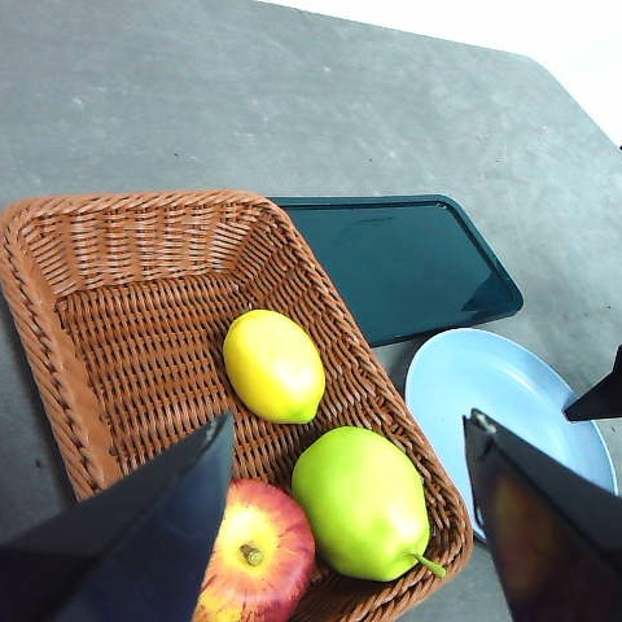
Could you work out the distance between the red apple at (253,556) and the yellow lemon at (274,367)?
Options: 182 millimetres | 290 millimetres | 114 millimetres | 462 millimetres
114 millimetres

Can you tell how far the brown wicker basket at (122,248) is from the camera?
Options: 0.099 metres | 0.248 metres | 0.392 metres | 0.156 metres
0.392 metres

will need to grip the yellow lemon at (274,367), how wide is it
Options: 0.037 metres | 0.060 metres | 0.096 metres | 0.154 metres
0.060 metres

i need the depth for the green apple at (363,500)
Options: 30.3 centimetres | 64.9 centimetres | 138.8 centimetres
30.3 centimetres

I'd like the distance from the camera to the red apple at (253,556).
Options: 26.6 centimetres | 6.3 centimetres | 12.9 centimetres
26.6 centimetres

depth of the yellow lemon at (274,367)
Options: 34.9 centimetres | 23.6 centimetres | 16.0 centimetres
34.9 centimetres

